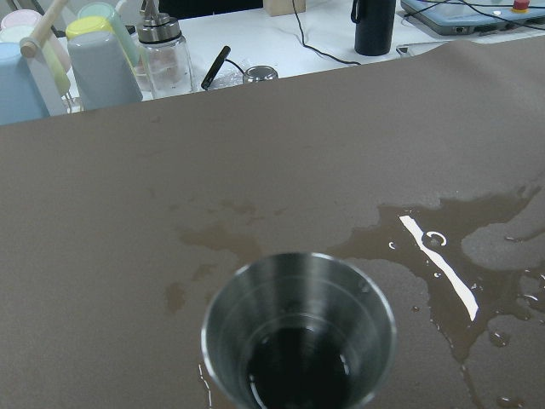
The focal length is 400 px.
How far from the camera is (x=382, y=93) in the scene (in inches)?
17.06

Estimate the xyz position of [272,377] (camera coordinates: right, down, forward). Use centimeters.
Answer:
(0.0, 7.8, 18.0)

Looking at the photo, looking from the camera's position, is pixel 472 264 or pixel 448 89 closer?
pixel 472 264

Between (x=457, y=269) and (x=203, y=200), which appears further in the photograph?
(x=203, y=200)

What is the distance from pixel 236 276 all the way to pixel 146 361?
88 mm

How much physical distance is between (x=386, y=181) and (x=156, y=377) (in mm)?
219

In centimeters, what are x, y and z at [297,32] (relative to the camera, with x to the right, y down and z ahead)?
(5.7, -40.0, 91.1)

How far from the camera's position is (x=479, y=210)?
0.288 metres

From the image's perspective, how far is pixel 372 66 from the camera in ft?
1.597

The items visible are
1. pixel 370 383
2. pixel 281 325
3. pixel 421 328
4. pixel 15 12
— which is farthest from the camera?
pixel 15 12

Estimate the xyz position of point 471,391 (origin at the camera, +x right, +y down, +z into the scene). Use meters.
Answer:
(0.098, 0.091, 0.195)

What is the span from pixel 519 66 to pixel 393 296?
377 mm

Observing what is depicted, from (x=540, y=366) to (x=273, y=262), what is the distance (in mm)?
150

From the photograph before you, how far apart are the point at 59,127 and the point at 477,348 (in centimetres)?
43.1

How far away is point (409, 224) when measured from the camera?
282 mm

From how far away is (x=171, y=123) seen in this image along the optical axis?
1.356 ft

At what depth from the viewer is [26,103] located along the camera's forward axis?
46.6 cm

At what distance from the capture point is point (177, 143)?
384 millimetres

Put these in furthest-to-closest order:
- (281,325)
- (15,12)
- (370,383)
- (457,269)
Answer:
(15,12) → (457,269) → (281,325) → (370,383)

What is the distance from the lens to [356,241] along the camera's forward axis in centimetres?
27.4

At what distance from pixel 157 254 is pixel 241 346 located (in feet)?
0.407

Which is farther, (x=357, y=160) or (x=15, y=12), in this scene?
(x=15, y=12)

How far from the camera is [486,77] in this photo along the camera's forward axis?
44.1 cm
